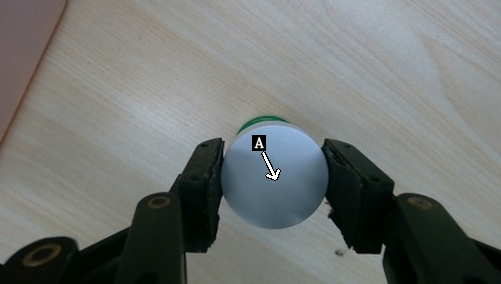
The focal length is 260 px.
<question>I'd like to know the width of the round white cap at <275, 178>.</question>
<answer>~3.6 cm</answer>
